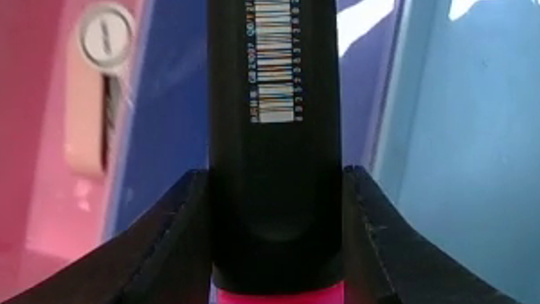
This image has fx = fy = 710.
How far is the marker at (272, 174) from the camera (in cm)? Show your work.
Actual span ~ 2.6 cm
Edges: (210, 176), (341, 173)
Span in the image = sqrt((341 - 210)**2 + (176 - 173)**2) = 131 px
Distance from the camera = focal length * actual span / span in the image = 710 * 2.6 / 131 = 14.1 cm
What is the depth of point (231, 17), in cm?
13.6
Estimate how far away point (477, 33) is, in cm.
25.1
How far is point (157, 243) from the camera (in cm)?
10.1
